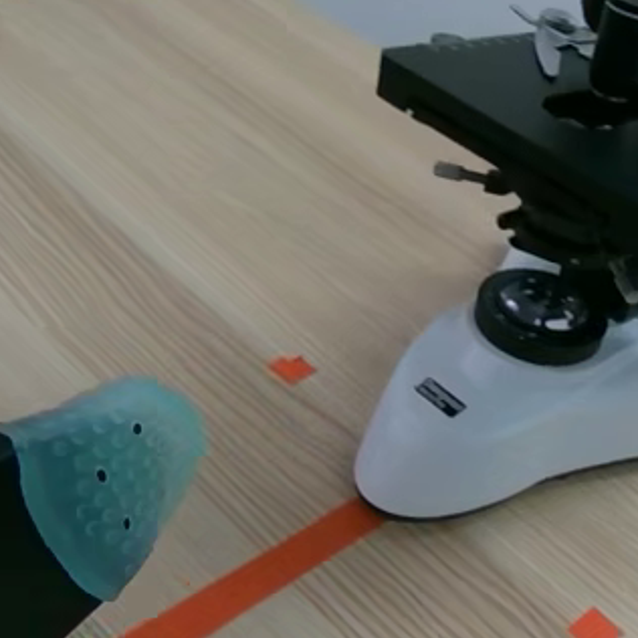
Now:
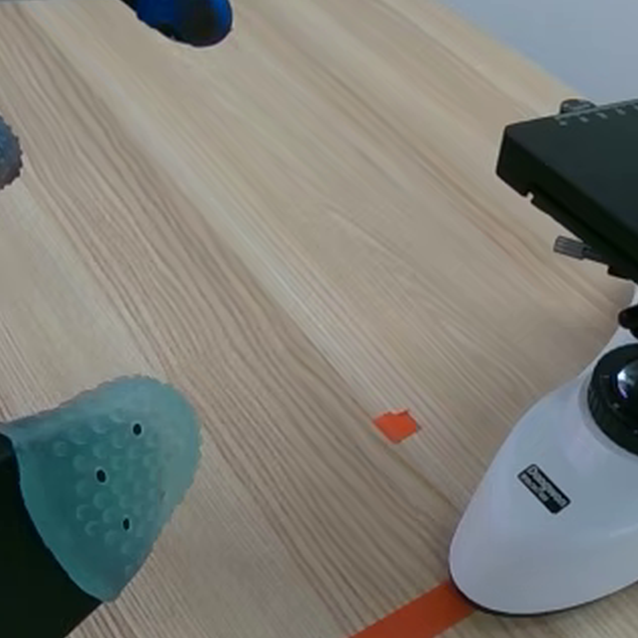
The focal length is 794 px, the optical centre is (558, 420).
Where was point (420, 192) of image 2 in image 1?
[296, 167]
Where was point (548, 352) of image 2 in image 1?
[432, 302]
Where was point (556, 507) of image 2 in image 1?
[453, 412]
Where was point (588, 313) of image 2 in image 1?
[466, 268]
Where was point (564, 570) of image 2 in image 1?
[464, 469]
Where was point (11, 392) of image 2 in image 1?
out of view
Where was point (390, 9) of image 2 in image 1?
[250, 3]
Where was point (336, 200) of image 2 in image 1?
[211, 174]
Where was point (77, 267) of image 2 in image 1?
out of view
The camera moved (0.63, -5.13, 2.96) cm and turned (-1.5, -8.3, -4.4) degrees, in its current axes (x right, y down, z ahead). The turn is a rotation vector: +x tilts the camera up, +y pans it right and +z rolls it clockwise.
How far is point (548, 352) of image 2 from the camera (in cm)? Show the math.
Same point in image 1: (432, 302)
Lens distortion: small
Without the rotation = (432, 302) rotated by (1.5, 8.3, 4.4) degrees = (558, 277)
Parallax in y = 277 - 352 = -75 px
Pixels from centre = 277 - 420 = -143 px
Depth = (focal length * move down - pixels from centre * move ahead) / parallax = (794 * (-5.13) - (-143) * 2.96) / (-75) = (-4073.22 - (-423.28)) / (-75) = -3649.94 / (-75) = 48.7 cm
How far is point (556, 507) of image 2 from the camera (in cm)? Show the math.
Same point in image 1: (453, 412)
Lens distortion: small
Without the rotation = (453, 412) rotated by (1.5, 8.3, 4.4) degrees = (570, 388)
Parallax in y = 388 - 507 = -119 px
Pixels from centre = 388 - 420 = -32 px
Depth = (focal length * move down - pixels from centre * move ahead) / parallax = (794 * (-5.13) - (-32) * 2.96) / (-119) = (-4073.22 - (-94.72)) / (-119) = -3978.5 / (-119) = 33.4 cm
